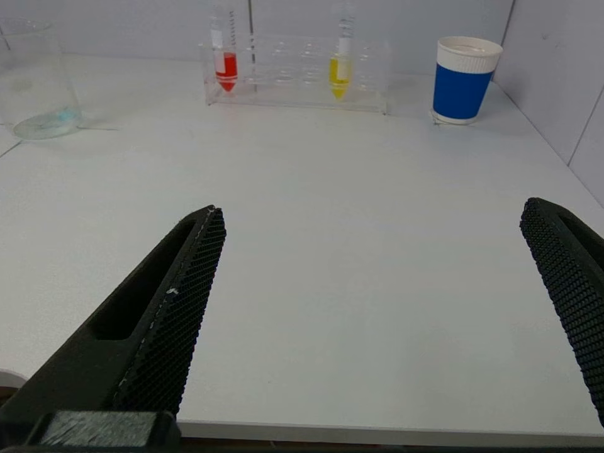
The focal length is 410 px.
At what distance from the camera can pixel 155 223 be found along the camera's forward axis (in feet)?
1.145

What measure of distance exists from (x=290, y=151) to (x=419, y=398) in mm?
295

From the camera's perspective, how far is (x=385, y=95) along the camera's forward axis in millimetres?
541

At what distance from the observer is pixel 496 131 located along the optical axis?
19.42 inches

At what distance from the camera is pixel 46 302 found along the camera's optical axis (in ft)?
0.925

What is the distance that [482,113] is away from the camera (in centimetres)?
54.0

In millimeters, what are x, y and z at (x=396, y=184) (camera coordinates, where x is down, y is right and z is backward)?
(-41, 93, -396)

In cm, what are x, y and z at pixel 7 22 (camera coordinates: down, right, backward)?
(-21.3, -30.5, -46.1)

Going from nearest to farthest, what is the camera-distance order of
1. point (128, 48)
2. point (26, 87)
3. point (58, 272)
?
point (58, 272) < point (26, 87) < point (128, 48)

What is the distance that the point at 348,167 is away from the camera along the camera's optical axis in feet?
1.384

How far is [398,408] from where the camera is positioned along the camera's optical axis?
21.6cm

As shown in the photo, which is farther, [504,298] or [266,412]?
[504,298]

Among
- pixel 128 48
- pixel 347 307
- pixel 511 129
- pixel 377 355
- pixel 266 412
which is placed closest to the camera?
pixel 266 412

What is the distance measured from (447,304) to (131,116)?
43.3cm

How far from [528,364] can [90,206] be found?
14.09 inches

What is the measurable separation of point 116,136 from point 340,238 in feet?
0.970

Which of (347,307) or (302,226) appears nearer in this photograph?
(347,307)

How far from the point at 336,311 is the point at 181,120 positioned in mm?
340

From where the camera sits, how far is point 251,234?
33.6cm

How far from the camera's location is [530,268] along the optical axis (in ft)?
0.988

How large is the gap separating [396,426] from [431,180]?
0.259 meters

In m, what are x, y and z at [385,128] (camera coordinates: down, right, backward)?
(-0.121, 0.104, -0.497)

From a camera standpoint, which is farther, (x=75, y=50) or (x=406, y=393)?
(x=75, y=50)
